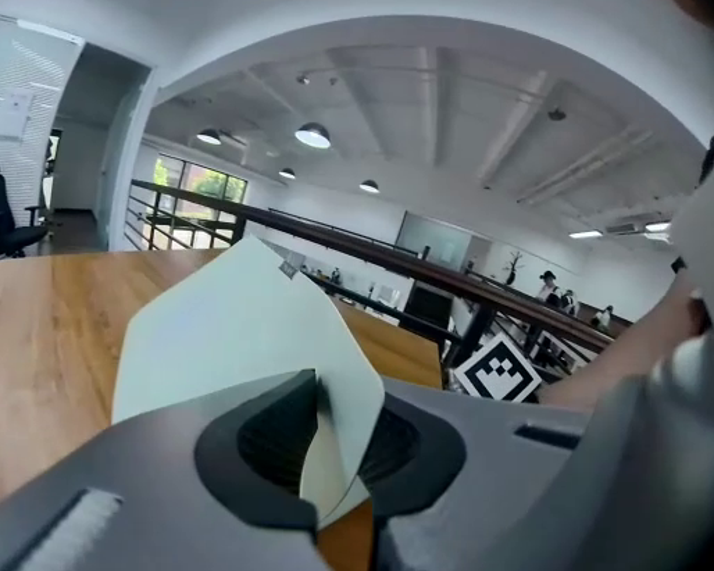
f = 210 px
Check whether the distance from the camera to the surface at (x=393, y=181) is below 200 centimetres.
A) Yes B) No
B
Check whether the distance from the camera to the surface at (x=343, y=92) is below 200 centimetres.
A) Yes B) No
B
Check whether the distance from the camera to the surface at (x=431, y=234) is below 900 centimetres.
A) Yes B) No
A
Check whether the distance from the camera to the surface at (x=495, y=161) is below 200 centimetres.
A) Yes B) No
B
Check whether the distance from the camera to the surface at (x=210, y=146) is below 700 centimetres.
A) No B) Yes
B
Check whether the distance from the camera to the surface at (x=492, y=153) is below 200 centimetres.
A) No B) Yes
A
